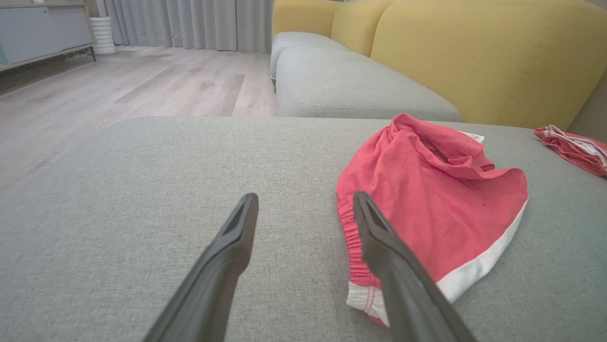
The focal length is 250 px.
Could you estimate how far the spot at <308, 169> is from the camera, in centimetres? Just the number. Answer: 31.4
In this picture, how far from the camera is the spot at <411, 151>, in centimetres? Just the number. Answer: 25.7
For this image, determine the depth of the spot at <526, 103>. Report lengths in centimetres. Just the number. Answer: 68.0
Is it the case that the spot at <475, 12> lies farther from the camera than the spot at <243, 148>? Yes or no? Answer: Yes.
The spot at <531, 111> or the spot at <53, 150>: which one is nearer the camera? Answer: spot at <531, 111>
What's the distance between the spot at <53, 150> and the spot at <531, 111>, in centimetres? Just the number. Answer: 175.9
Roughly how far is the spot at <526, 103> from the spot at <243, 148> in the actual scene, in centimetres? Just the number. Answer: 81.3
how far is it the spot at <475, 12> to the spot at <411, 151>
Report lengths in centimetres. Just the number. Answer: 88.2
